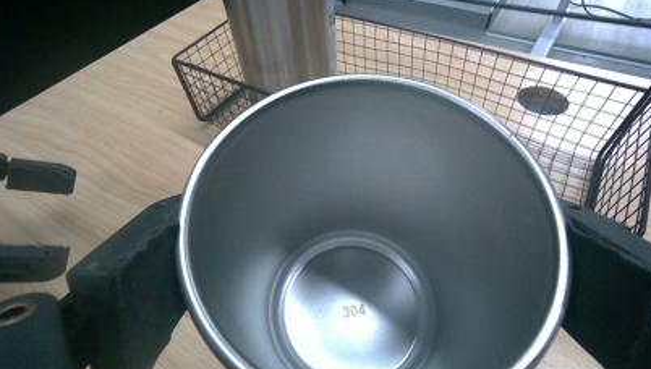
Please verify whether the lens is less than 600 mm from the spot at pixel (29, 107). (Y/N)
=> Y.
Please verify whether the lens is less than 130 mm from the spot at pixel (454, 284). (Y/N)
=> Y.
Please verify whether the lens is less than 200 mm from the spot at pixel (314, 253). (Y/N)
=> Y.
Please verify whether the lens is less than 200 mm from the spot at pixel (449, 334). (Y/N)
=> Y.
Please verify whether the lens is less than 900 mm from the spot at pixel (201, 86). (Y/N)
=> Y.
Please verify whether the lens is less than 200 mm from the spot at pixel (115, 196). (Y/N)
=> N.
